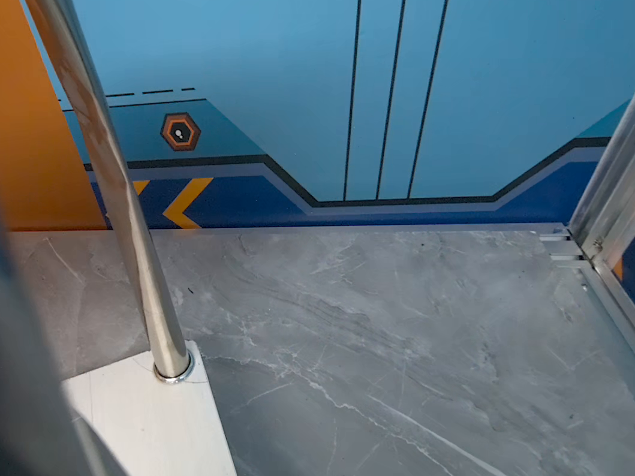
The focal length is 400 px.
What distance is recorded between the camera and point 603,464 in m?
0.318

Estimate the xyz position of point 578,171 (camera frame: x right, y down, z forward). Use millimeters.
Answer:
(265, -62, 509)

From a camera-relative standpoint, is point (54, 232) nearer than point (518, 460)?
No

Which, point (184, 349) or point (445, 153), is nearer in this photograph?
point (184, 349)

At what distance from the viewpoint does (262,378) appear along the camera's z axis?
34.6cm

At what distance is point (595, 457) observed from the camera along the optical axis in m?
0.321

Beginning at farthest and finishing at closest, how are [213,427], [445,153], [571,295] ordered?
[445,153], [571,295], [213,427]

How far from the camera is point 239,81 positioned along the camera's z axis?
1.385 feet

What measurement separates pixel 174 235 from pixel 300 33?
25.8 centimetres

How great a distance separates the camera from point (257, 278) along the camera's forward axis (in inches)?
17.15

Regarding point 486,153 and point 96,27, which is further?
point 486,153

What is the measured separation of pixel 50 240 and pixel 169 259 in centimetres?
18.0

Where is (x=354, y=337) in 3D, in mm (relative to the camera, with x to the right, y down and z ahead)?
(30, 87, 385)

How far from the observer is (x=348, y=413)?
12.95 inches

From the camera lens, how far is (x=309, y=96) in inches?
17.23

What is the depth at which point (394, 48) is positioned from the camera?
16.40 inches

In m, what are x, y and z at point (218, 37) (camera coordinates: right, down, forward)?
(-0.099, -0.182, 0.396)

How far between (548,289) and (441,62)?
0.225 meters

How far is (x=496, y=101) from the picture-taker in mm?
456

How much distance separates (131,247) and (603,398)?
0.364 metres

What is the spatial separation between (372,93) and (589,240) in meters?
0.285

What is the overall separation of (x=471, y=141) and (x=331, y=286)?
20.5cm

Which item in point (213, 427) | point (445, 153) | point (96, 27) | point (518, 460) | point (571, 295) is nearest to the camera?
point (213, 427)
